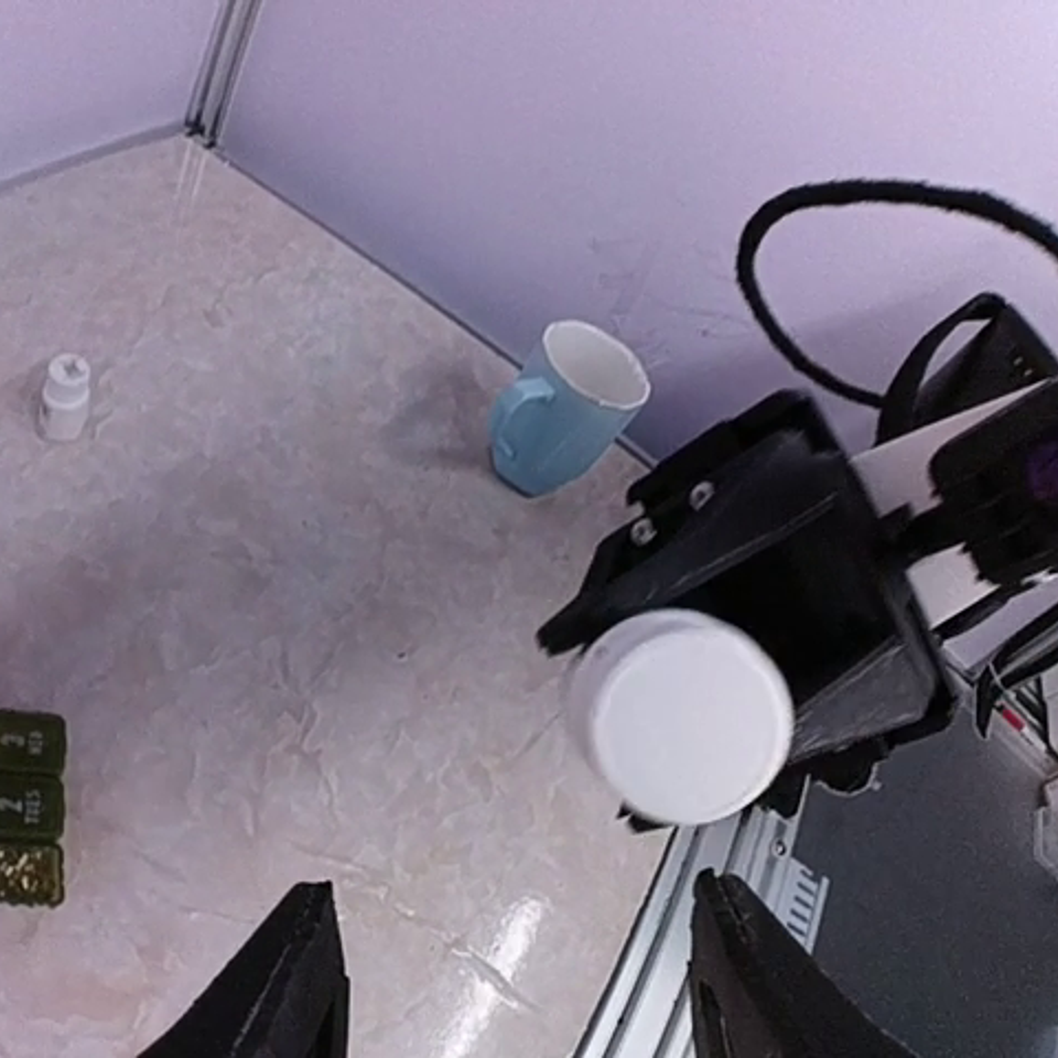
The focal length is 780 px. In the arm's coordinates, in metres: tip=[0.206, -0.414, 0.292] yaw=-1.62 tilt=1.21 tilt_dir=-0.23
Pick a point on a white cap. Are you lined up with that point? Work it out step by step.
White cap: at (677, 704)
Where the gripper would land if it went straight down: (240, 1021)
Offset right in the image ≈ 0.017 m
Offset up in the image ≈ 0.027 m
Image right, in the arm's axes = (cos(yaw), sin(yaw)) = (cos(-1.62), sin(-1.62)) = (-0.049, -0.999)
Image up, in the arm's axes = (-sin(yaw), cos(yaw)) = (0.999, -0.049)
Move = offset right · image right + offset up · image up = 0.017 · (-0.049, -0.999) + 0.027 · (0.999, -0.049) = (0.026, -0.018) m
Target = tip + move = (0.206, -0.414) + (0.026, -0.018) = (0.232, -0.432) m
Length of the move = √(0.026² + (-0.018)²) = 0.032 m
Lined up (within 0.02 m)? 0.032 ≥ 0.02, so no
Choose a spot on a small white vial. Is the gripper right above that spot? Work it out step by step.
Small white vial: at (67, 395)
Where the gripper would land if it went straight down: (240, 1021)
Offset right in the image ≈ -0.165 m
Offset up in the image ≈ 0.295 m
Image right, in the arm's axes = (cos(yaw), sin(yaw)) = (cos(-1.62), sin(-1.62)) = (-0.049, -0.999)
Image up, in the arm's axes = (-sin(yaw), cos(yaw)) = (0.999, -0.049)
Move = offset right · image right + offset up · image up = -0.165 · (-0.049, -0.999) + 0.295 · (0.999, -0.049) = (0.303, 0.150) m
Target = tip + move = (0.206, -0.414) + (0.303, 0.150) = (0.509, -0.264) m
Length of the move = √(0.303² + 0.150²) = 0.338 m
Lined up (within 0.02 m)? 0.338 ≥ 0.02, so no
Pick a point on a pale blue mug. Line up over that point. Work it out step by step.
Pale blue mug: at (571, 395)
Where the gripper would land if it went straight down: (240, 1021)
Offset right in the image ≈ 0.128 m
Offset up in the image ≈ 0.357 m
Image right, in the arm's axes = (cos(yaw), sin(yaw)) = (cos(-1.62), sin(-1.62)) = (-0.049, -0.999)
Image up, in the arm's axes = (-sin(yaw), cos(yaw)) = (0.999, -0.049)
Move = offset right · image right + offset up · image up = 0.128 · (-0.049, -0.999) + 0.357 · (0.999, -0.049) = (0.350, -0.145) m
Target = tip + move = (0.206, -0.414) + (0.350, -0.145) = (0.556, -0.559) m
Length of the move = √(0.350² + (-0.145)²) = 0.379 m
Lined up already (within 0.02 m)? 0.379 ≥ 0.02, so no
